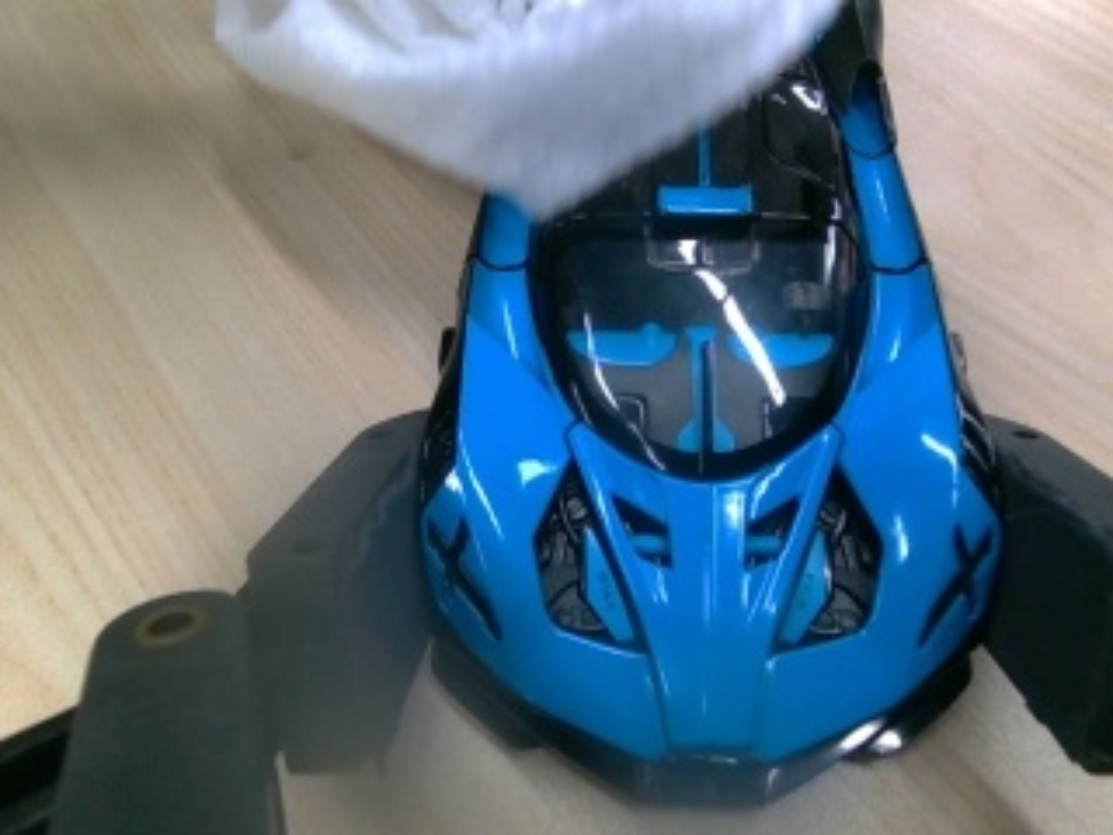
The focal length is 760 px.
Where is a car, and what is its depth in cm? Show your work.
Position in the image: (714, 530)
Endpoints: (615, 178), (776, 790)
Size in the image = √((776 − 615)² + (790 − 178)²) = 633 px
Real size ≈ 7.1 cm
Depth = focal length × real size / size in the image = 760 × 7.1 / 633 = 8.5 cm
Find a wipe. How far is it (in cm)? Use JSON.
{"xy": [533, 95], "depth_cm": 9.3}
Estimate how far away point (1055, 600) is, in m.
0.070
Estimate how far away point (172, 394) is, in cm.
12.0
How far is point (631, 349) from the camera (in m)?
0.091
